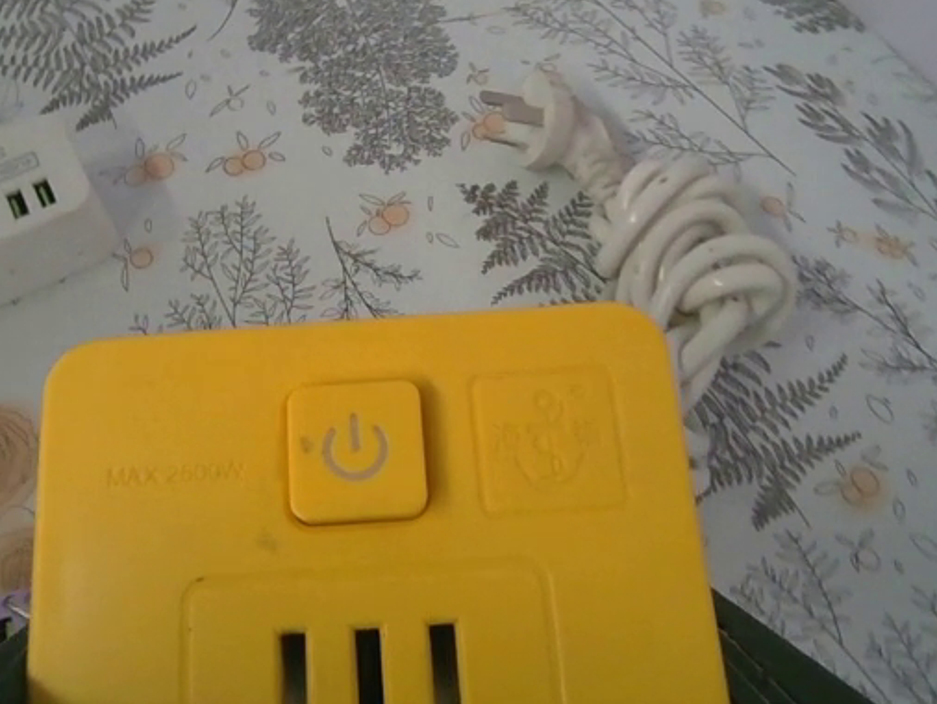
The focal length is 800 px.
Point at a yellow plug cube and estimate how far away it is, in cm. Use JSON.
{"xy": [371, 595], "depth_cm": 6.6}
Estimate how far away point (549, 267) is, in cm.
28.3
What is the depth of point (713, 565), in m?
0.235
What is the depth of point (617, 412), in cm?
7.1
